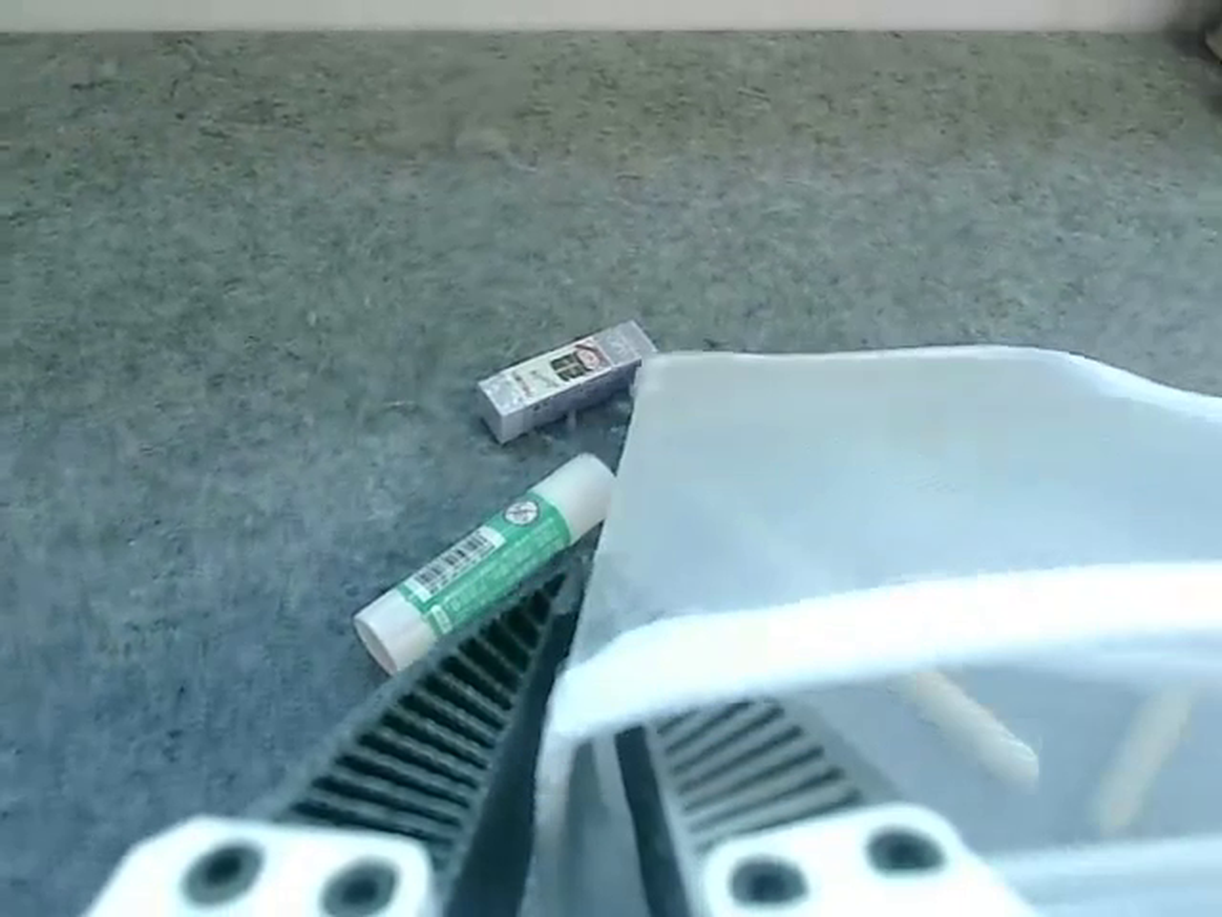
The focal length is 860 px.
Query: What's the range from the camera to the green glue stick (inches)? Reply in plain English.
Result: 9.1in, roughly.
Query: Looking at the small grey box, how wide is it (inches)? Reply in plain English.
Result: That'd be about 0.8in.
